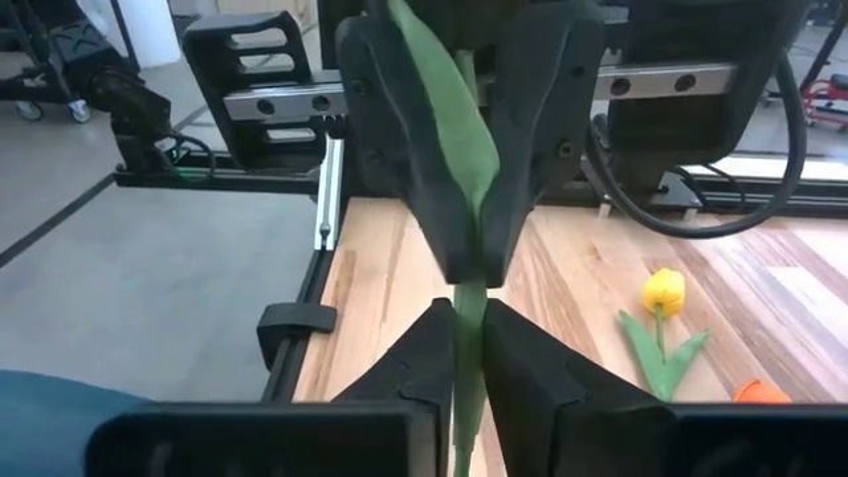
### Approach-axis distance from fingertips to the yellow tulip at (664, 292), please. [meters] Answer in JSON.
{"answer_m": 0.235}

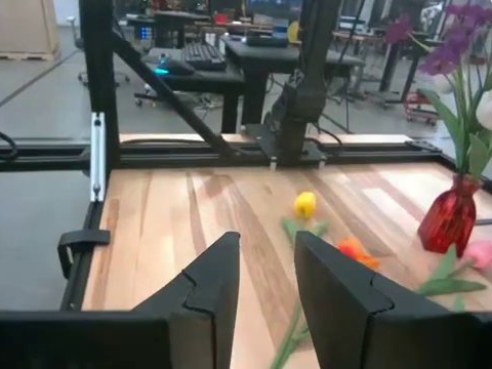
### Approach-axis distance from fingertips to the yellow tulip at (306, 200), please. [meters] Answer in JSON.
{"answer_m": 0.379}

